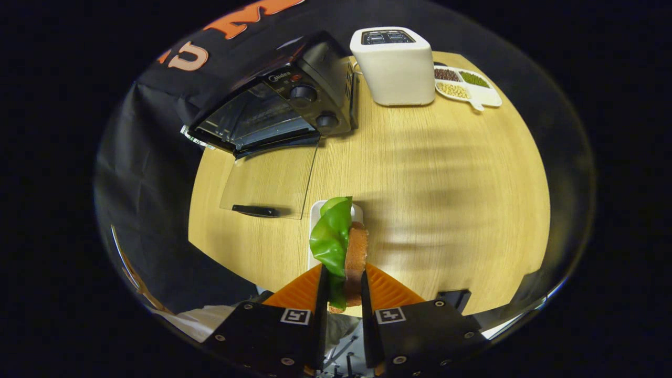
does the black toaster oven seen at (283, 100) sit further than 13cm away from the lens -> Yes.
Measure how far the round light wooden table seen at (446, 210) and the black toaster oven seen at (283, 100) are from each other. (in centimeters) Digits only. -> 29.9
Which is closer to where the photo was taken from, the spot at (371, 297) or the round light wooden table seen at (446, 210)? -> spot at (371, 297)
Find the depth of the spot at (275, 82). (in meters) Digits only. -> 0.156
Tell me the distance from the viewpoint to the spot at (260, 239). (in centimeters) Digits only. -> 33.2
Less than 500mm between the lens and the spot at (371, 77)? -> Yes.
